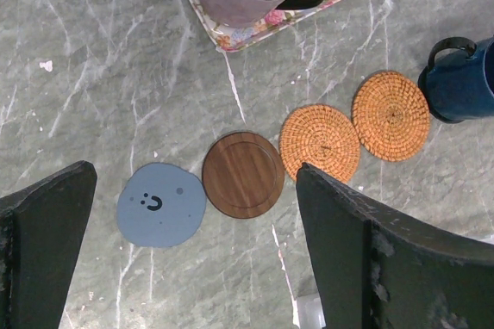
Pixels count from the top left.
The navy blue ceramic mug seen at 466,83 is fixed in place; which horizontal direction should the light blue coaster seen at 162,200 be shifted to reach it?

right

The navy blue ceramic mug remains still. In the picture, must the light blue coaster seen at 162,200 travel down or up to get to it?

up

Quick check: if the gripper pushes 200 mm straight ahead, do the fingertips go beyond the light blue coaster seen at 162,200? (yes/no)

Yes.

